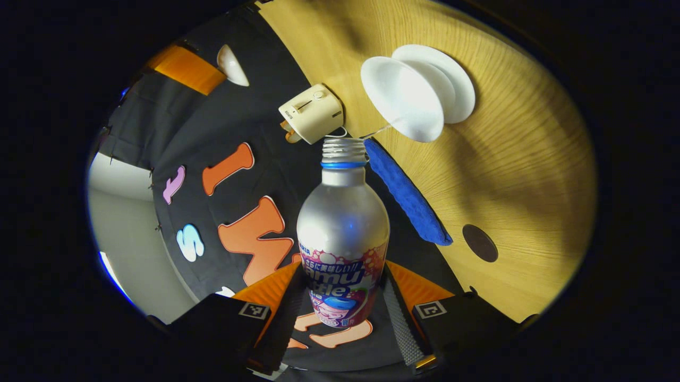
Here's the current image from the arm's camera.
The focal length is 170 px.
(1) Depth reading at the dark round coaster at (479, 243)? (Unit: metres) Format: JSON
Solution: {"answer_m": 0.202}
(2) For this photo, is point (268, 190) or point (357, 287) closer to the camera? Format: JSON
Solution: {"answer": "point (357, 287)"}
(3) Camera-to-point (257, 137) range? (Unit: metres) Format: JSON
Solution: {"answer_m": 0.561}
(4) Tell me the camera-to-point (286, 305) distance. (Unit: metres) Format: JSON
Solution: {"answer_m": 0.074}
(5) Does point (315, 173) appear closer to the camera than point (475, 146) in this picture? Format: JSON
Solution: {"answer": false}
